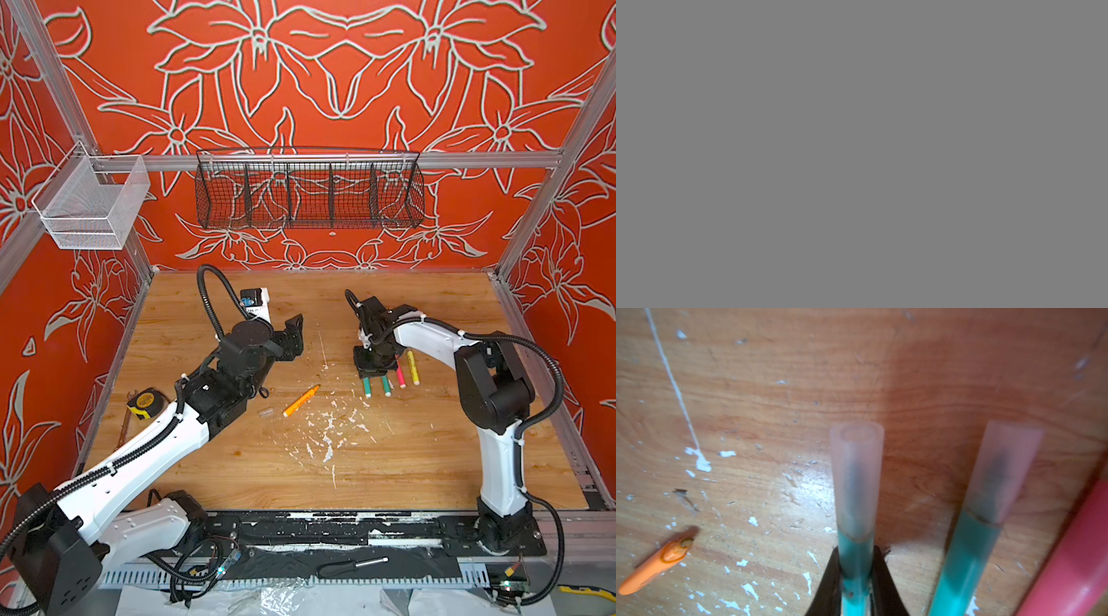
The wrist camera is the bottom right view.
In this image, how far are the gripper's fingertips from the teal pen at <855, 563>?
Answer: approx 2.0 cm
